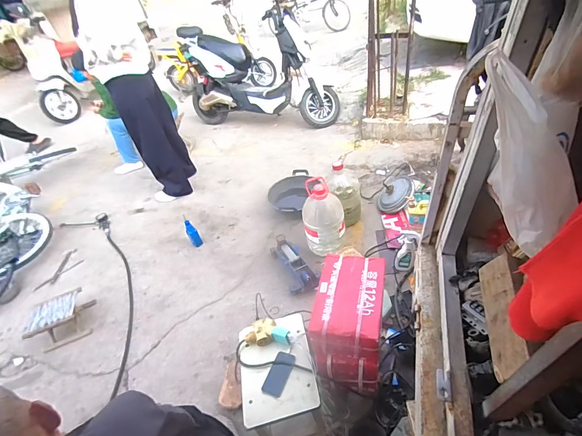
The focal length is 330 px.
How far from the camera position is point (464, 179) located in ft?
2.445

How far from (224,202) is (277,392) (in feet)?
4.872

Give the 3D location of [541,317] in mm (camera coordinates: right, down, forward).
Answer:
(272, 109, 333)

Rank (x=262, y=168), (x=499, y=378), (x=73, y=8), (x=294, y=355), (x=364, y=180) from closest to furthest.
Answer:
(x=499, y=378)
(x=294, y=355)
(x=73, y=8)
(x=364, y=180)
(x=262, y=168)

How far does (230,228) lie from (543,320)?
6.288ft

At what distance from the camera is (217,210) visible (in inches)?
88.95

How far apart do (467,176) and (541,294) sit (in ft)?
1.492

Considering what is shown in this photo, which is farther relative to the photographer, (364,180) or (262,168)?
(262,168)

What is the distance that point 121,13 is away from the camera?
1.731 m

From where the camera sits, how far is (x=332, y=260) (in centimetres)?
112.7

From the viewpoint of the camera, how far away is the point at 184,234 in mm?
2108

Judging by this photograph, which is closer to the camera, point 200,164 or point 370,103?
point 370,103

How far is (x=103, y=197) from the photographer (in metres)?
2.628

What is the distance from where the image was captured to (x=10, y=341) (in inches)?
71.58

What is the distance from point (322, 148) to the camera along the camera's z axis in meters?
2.561

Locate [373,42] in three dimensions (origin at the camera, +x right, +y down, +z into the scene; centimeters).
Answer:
(52.9, -112.0, 206.0)

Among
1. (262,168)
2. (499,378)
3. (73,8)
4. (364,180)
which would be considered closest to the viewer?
(499,378)

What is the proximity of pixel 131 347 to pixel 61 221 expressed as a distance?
1234 millimetres

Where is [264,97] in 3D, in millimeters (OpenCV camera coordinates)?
(-199, -977, 2719)

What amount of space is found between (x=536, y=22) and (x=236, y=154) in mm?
2391

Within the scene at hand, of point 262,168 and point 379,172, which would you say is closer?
point 379,172

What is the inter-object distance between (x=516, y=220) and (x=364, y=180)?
168.9 cm

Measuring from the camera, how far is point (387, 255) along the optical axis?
5.875 feet
